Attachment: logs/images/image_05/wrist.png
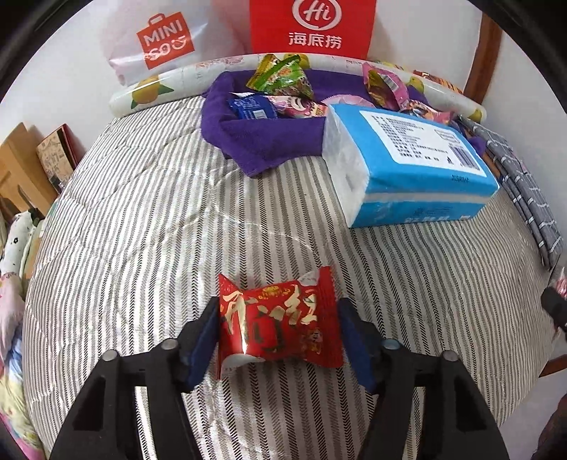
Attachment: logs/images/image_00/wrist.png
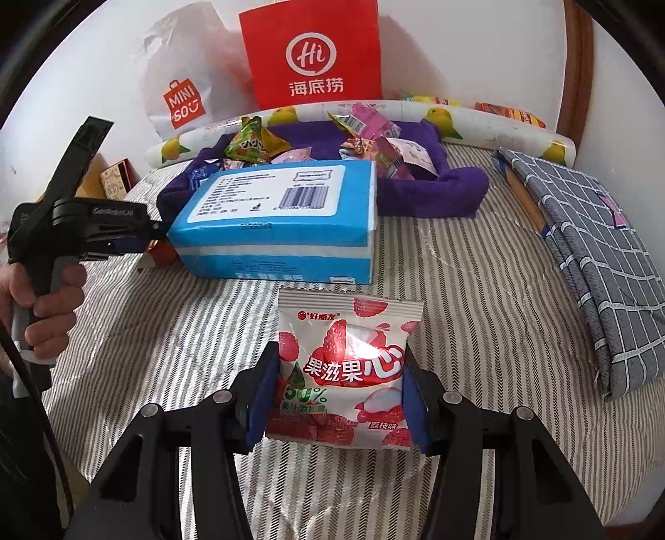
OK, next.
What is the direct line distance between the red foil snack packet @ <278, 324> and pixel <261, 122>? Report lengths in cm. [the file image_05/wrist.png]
15.3
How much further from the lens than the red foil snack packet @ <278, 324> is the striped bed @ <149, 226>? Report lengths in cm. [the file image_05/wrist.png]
5.7
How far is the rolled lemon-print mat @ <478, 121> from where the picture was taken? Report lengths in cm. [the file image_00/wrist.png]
30.7
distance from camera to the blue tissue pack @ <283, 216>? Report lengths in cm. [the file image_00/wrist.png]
15.2
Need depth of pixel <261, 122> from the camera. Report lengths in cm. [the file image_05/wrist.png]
15.9
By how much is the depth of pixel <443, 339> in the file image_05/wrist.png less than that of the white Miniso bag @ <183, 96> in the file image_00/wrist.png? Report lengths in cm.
21.3
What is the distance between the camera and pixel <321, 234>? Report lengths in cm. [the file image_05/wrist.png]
15.1
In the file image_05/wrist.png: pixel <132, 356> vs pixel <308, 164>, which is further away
pixel <308, 164>
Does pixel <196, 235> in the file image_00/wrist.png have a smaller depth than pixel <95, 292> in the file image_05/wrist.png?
no
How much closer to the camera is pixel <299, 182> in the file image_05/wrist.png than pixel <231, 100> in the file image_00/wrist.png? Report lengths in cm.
18.2
